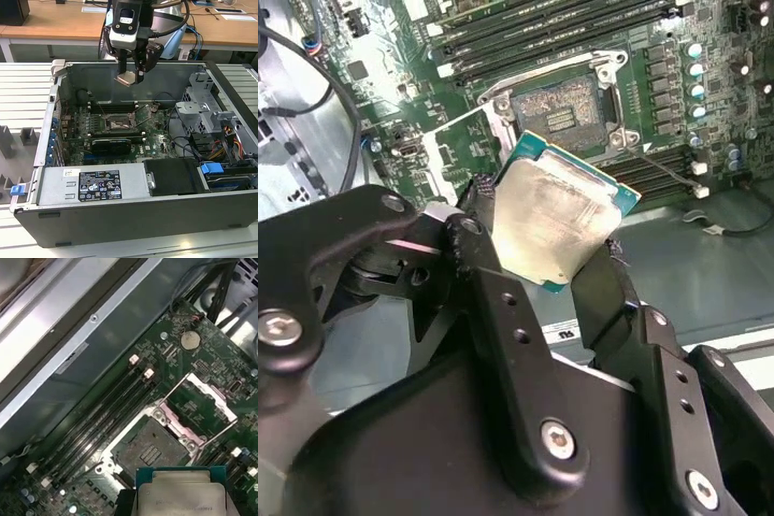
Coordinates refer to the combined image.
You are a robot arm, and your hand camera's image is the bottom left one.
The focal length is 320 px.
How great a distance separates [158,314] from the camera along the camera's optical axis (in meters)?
0.329

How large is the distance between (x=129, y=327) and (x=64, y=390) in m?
0.078

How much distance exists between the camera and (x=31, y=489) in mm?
342

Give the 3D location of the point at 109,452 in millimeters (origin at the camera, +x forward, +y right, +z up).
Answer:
(333, -19, -67)

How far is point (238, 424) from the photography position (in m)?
0.319

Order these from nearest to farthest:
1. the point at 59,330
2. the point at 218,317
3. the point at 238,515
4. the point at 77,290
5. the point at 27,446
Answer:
1. the point at 238,515
2. the point at 59,330
3. the point at 27,446
4. the point at 218,317
5. the point at 77,290

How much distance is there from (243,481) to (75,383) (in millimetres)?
190

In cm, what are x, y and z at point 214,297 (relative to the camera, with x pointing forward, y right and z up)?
(33.6, 9.2, 9.6)

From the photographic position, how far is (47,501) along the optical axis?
34.0 centimetres

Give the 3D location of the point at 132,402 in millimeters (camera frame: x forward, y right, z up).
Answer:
(332, 4, -16)

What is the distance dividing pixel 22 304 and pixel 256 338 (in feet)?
0.874

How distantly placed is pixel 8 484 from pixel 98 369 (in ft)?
0.505

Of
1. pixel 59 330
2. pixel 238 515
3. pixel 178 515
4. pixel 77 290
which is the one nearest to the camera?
pixel 238 515

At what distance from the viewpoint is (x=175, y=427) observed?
320 mm

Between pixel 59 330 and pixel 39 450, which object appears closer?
pixel 59 330

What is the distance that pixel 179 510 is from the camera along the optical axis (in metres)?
0.153

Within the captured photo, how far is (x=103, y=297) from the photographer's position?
0.621 feet

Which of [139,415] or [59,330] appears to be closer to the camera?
[59,330]

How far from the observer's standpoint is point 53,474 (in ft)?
1.093

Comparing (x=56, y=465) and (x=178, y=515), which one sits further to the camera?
(x=56, y=465)

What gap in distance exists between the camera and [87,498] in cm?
33.4

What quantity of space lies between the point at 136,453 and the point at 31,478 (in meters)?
0.111

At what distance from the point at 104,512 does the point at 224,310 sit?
247 mm
